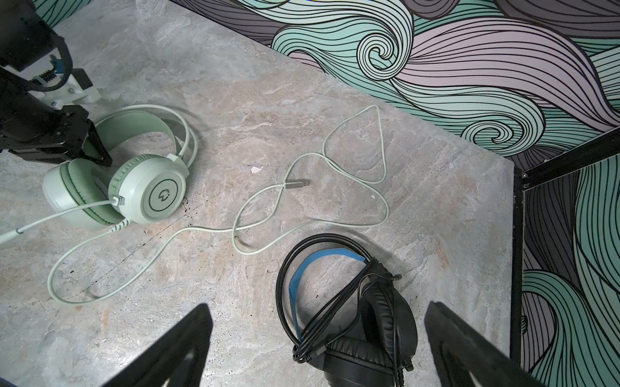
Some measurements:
Input: What does the arm have to do, in the gripper's frame, to bring its fingertips to the black headset, in inches?
Output: To get to the black headset: 1.9 in right, 8.1 in down and 3.4 in forward.
Input: Relative to my fingertips, how far to the side is the ear cup near 80,171, in inches?
Output: That's 12.9 in left.
Input: How far in the gripper's pointing direction does the ear cup near 80,171 lie beyond the fingertips, in inches?
Output: 8.8 in forward.
Input: The mint-green headphones near 147,183: still ahead of the fingertips after they advance 5.9 in in the direction they face? (Y/N)
Output: Y
Input: To get my fingers lined up with the mint-green headphones near 147,183, which way and how far do I move sideways, in inches?
Output: 9.6 in left.
